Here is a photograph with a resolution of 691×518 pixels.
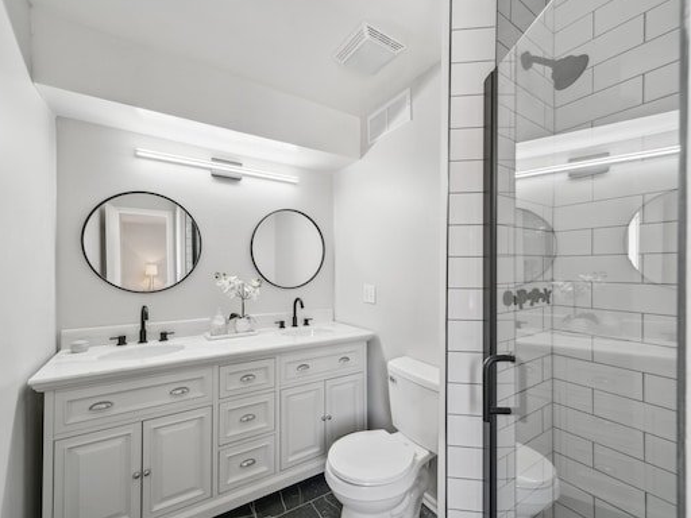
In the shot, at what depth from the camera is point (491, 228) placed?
105 cm

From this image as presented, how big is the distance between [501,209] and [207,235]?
1783 mm

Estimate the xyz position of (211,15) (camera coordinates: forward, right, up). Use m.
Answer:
(1.47, -0.61, 1.09)

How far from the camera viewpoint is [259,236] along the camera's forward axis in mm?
2323

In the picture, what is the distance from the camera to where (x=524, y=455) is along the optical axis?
0.90 meters

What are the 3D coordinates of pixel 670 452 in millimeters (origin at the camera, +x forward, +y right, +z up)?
(475, 470, -282)

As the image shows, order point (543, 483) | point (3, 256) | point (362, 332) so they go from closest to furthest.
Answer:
point (543, 483) < point (3, 256) < point (362, 332)

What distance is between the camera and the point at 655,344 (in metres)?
0.54

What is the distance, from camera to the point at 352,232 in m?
2.39

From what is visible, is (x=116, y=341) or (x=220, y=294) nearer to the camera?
(x=116, y=341)

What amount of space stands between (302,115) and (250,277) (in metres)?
1.14

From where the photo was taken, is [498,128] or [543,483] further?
[498,128]

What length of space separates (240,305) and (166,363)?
2.53 ft

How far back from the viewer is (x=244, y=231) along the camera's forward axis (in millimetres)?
2271

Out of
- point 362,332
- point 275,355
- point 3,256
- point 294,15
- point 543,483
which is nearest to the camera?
point 543,483

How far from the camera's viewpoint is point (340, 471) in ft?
4.35

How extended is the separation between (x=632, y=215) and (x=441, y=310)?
611mm

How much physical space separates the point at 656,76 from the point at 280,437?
1.98 metres

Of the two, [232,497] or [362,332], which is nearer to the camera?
[232,497]

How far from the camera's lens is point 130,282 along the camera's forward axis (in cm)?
186

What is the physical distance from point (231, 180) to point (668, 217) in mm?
2187

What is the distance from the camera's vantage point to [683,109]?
1.22 feet

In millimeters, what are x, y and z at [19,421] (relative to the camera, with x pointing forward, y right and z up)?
(1153, -1215, -606)
